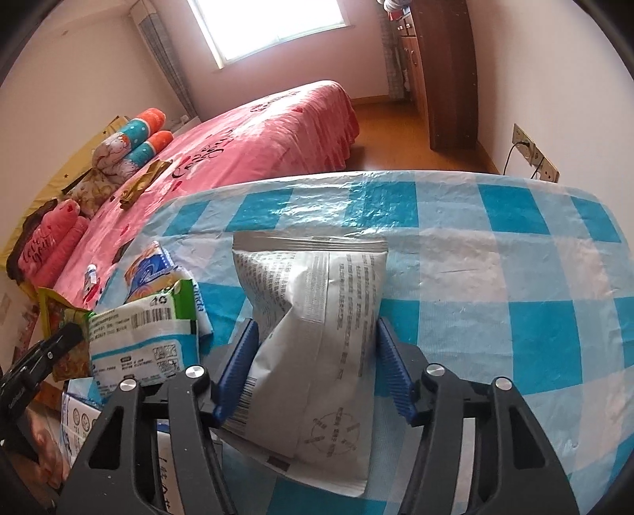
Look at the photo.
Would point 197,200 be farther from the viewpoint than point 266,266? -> Yep.
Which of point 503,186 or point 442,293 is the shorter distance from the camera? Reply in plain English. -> I'd say point 442,293.
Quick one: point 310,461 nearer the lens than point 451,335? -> Yep.
